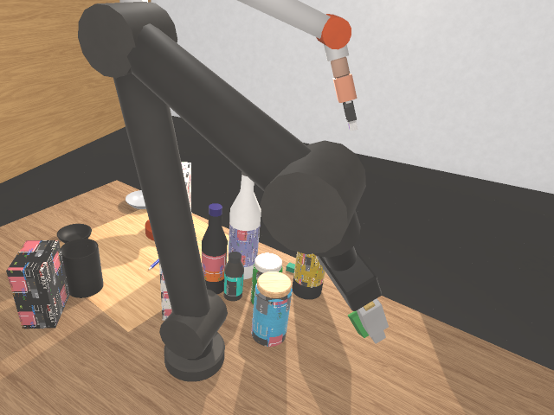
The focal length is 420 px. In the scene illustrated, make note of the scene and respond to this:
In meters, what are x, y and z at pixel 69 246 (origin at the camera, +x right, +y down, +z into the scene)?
(-0.482, 0.092, 0.985)

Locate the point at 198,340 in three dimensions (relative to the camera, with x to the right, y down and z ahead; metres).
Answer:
(-0.140, 0.238, 0.758)

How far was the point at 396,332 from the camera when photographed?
0.982 meters

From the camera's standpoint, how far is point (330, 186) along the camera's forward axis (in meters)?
0.397

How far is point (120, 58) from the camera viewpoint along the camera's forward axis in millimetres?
559

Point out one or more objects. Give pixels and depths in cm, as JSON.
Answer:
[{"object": "box", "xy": [39, 284], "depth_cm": 83.9}, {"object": "bottle", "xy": [214, 250], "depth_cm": 97.0}, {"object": "bowl", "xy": [74, 233], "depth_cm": 119.4}]

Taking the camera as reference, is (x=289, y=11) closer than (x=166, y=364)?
No

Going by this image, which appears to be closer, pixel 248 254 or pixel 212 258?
pixel 212 258

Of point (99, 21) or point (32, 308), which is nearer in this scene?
point (99, 21)

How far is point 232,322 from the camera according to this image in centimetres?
96.1

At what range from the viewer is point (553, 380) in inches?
35.45

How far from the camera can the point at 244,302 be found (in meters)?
1.023

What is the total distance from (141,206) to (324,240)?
3.300 ft

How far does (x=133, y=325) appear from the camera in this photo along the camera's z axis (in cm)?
92.7

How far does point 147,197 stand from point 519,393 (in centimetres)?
82.6

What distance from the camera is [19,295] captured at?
33.32 inches

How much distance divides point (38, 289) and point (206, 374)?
376 millimetres

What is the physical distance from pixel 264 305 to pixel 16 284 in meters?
0.490
